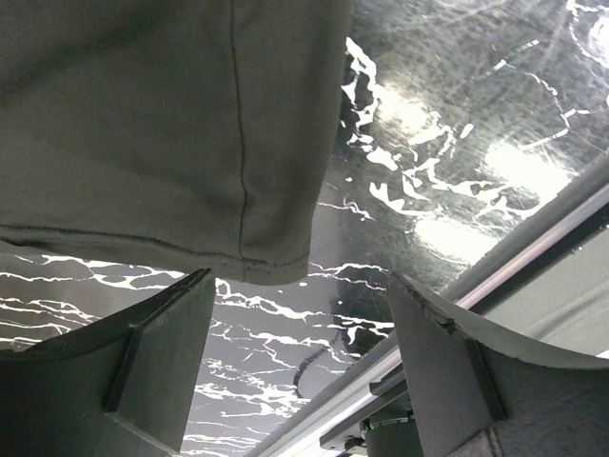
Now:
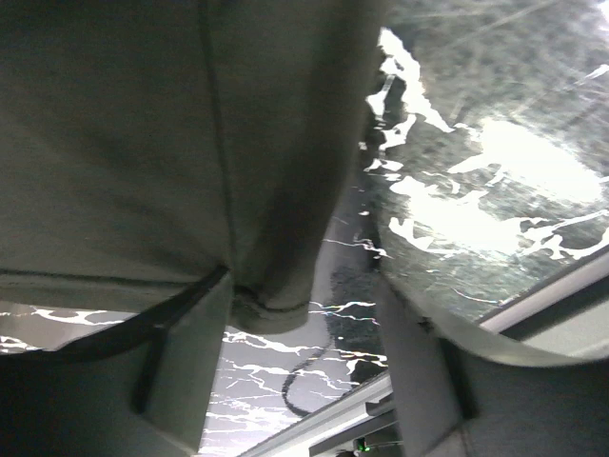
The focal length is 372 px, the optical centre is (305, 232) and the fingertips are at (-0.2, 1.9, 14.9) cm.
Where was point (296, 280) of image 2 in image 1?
[296, 238]
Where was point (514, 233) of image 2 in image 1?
[468, 196]
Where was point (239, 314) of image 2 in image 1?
[252, 275]
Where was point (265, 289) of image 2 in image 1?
[272, 250]
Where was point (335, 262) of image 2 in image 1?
[329, 224]
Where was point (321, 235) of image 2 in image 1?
[315, 198]
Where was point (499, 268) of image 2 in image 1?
[462, 229]
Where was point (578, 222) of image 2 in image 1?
[515, 185]
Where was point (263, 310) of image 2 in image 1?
[271, 268]
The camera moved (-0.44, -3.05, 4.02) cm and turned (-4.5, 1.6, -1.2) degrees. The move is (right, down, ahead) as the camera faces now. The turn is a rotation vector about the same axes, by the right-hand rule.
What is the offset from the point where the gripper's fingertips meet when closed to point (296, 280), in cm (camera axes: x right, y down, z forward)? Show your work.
Same point in image 1: (296, 238)
Lens distortion: small
With the camera's turn undone = (296, 238) rotated by (4.5, -1.6, 1.2) degrees = (286, 208)
Shift in y = 208 - 280 = -72 px
Pixels from centre = 208 - 232 = -24 px
Depth = (focal length * move down - pixels from centre * move ahead) / shift = (372 * (-3.05) - (-24) * 4.02) / (-72) = (-1134.6 - (-96.48)) / (-72) = -1038.12 / (-72) = 14.4 cm
Right of the camera = (x - centre x) * depth / focal length = (296 - 305) * 14.4 / 372 = -0.3 cm
Down from the camera = (y - centre y) * depth / focal length = (280 - 232) * 14.4 / 372 = 1.9 cm
Offset = (right, down, depth) - fingertips = (-0.3, 1.9, 14.4) - (-0.2, 1.9, 14.9) = (-0.1, 0.0, -0.5) cm
Between the fingers? yes
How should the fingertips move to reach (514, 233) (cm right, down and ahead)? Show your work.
Same point in image 1: (468, 196)
Lens distortion: small
With the camera's turn undone = (468, 196) rotated by (4.5, -1.6, 1.2) degrees = (458, 170)
Shift in y = 170 - 233 = -63 px
Pixels from centre = 170 - 232 = -62 px
Depth = (focal length * move down - pixels from centre * move ahead) / shift = (372 * (-3.05) - (-62) * 4.02) / (-63) = (-1134.6 - (-249.24)) / (-63) = -885.36 / (-63) = 14.1 cm
Right of the camera = (x - centre x) * depth / focal length = (514 - 305) * 14.1 / 372 = 7.9 cm
Down from the camera = (y - centre y) * depth / focal length = (233 - 232) * 14.1 / 372 = 0.0 cm
Offset = (right, down, depth) - fingertips = (7.9, 0.0, 14.1) - (-0.2, 1.9, 14.9) = (8.1, -1.9, -0.8) cm
Between the fingers? no
